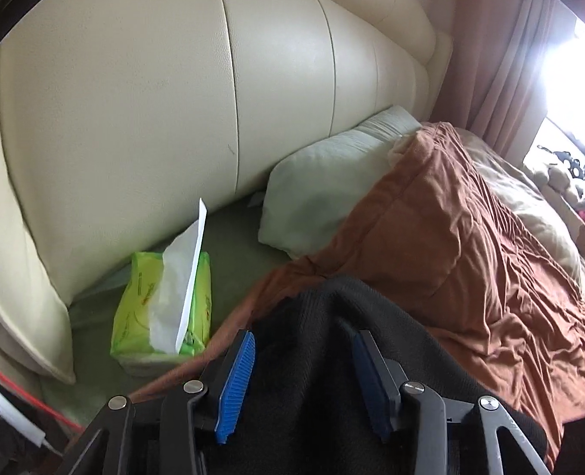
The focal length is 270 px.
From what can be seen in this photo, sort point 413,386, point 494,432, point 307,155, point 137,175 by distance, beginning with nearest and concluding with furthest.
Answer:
point 494,432, point 413,386, point 137,175, point 307,155

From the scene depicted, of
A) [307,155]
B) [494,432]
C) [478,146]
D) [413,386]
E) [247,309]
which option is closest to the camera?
[494,432]

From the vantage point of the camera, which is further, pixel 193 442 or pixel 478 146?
pixel 478 146

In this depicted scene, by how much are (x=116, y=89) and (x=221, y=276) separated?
245mm

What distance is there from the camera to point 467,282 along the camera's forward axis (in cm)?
28.5

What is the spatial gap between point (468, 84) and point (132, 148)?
4.632 ft

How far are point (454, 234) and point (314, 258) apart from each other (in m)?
0.19

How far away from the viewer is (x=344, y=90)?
1.366 feet

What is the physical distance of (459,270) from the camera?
288mm

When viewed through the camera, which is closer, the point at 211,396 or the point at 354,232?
the point at 211,396

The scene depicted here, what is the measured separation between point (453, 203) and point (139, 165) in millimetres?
367

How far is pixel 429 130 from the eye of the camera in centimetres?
47.7

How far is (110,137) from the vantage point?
16.7 centimetres

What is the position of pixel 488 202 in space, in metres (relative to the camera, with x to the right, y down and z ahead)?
(0.492, -0.105, 0.532)

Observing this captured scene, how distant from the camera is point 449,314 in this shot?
11.26 inches

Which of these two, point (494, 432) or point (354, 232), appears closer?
point (494, 432)

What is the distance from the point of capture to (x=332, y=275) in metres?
0.33

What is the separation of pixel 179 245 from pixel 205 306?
0.07 metres

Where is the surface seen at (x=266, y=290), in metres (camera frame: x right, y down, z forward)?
(-0.030, 0.060, 0.297)

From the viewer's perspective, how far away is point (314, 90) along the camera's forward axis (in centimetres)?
35.4

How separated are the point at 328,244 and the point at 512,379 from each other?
37.1cm

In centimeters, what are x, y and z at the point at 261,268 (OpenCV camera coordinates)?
(-4.1, 4.0, 34.5)

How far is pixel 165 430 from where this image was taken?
49 mm
